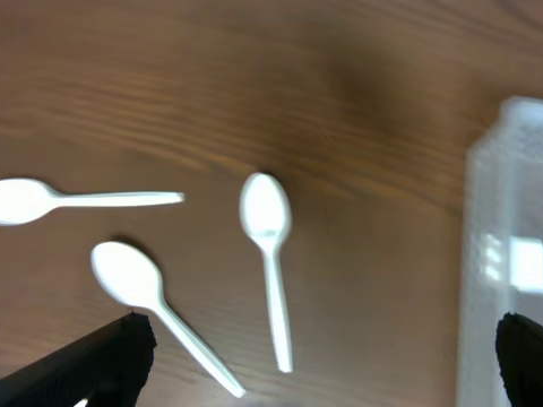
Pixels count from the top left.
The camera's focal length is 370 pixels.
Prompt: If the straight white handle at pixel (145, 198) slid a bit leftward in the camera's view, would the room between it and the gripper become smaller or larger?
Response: larger

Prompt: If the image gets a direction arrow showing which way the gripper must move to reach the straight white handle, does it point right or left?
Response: left

